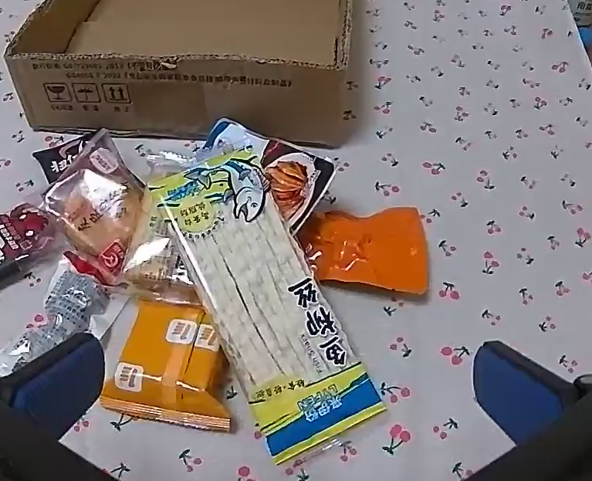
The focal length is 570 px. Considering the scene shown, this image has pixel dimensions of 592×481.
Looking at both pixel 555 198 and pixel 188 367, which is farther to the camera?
pixel 555 198

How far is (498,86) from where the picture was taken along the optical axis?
49.9cm

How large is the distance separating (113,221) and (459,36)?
15.35 inches

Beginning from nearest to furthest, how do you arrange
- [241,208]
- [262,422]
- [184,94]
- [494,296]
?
1. [262,422]
2. [241,208]
3. [494,296]
4. [184,94]

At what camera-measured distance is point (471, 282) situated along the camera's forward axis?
374 mm

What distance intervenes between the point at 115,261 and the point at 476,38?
0.417 m

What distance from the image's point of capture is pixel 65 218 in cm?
35.4

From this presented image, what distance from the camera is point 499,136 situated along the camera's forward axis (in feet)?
1.504

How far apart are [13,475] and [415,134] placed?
1.397 feet

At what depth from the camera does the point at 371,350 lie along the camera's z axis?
342 mm

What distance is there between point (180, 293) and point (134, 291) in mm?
31

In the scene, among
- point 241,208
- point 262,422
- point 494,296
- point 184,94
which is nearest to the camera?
point 262,422

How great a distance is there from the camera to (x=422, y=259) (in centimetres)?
36.0

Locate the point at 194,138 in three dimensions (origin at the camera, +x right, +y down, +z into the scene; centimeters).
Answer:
(-7.9, -7.9, 43.6)

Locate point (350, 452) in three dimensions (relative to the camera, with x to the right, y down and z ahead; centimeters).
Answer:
(3.0, 11.9, 30.5)

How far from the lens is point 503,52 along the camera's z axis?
0.532 metres

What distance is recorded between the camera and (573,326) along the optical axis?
0.356 m

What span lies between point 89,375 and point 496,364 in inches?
3.68

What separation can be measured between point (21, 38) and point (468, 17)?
44.6 cm

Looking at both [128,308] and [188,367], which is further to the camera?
[128,308]

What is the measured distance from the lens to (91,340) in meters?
0.126

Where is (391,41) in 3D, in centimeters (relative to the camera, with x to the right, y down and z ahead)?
(9.3, -19.2, 52.9)

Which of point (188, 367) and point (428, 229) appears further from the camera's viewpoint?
point (428, 229)
